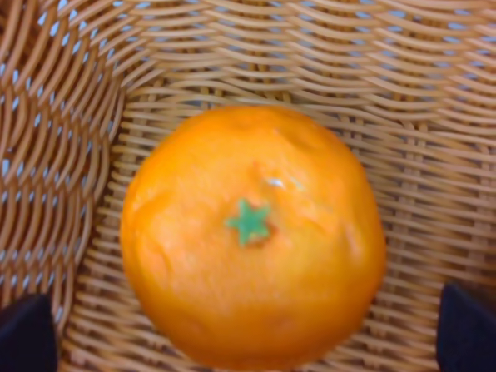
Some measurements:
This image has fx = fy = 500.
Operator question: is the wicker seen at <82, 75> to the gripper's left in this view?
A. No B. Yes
B
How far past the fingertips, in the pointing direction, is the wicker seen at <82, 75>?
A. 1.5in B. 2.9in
B
